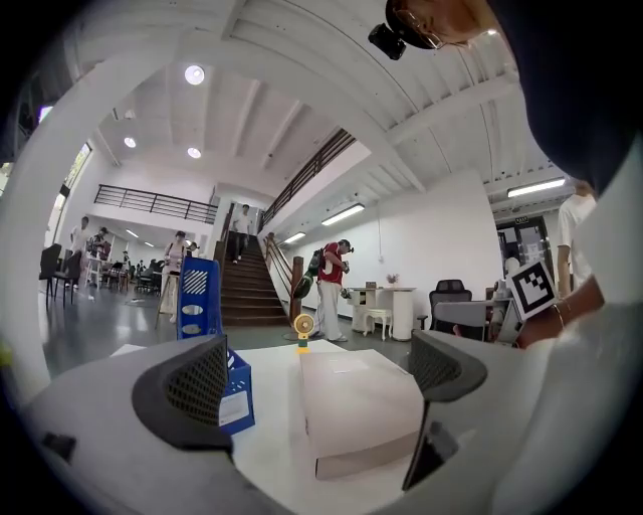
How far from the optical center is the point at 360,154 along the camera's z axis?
180.9 cm

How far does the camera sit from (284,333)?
84.07 inches

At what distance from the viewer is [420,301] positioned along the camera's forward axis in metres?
2.13

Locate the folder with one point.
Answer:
(357, 408)

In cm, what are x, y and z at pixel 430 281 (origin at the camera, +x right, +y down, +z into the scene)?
(168.1, 35.8, 205.9)

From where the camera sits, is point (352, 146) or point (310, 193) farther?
point (310, 193)

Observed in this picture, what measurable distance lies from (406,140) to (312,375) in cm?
249.9

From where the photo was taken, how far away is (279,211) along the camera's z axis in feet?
13.82

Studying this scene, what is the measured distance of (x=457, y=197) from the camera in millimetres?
1810

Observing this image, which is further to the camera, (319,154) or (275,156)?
(275,156)

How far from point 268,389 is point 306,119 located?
653.8 centimetres

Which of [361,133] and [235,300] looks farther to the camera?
[235,300]

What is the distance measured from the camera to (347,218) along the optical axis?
377.1 cm

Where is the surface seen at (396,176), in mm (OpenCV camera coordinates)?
(1274, -1411, 2284)

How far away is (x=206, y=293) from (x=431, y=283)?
8.647ft

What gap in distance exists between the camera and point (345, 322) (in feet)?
10.26

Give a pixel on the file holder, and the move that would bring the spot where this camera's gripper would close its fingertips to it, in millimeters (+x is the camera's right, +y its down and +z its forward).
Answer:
(200, 301), offset (-333, 61, 222)

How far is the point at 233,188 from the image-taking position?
6.16 metres

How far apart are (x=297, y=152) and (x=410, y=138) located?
5.64 m
